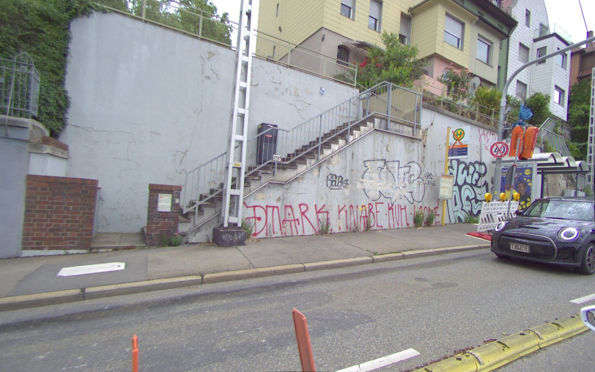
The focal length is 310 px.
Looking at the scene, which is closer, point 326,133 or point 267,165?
point 267,165

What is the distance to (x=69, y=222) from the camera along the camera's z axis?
5.87 meters

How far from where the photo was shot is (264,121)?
31.7 feet

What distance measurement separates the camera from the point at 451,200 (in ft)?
39.2

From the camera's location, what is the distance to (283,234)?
817 centimetres

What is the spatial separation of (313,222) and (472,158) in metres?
8.43

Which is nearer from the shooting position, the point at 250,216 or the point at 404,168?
the point at 250,216

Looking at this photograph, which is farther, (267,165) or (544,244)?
(267,165)

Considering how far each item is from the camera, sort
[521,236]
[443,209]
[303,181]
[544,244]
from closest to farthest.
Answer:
1. [544,244]
2. [521,236]
3. [303,181]
4. [443,209]

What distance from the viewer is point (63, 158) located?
7096 mm

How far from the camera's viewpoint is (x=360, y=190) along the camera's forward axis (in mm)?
9626

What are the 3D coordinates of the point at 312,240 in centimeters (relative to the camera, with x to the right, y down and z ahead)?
(32, 126, 771)

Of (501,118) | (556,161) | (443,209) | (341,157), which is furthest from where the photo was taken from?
(501,118)

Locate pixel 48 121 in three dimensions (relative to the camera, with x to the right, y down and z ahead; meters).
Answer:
(-5.53, -1.42, 6.72)

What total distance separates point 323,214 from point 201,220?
3483 millimetres

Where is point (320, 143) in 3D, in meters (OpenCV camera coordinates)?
(0.62, -1.32, 9.29)

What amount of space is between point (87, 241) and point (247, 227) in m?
3.33

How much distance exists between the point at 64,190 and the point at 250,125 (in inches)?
199

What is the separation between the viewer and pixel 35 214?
564 centimetres

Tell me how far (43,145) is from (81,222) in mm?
1527

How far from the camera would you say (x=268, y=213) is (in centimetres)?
803

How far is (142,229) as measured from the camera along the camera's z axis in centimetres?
729

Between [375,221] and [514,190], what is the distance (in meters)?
5.15
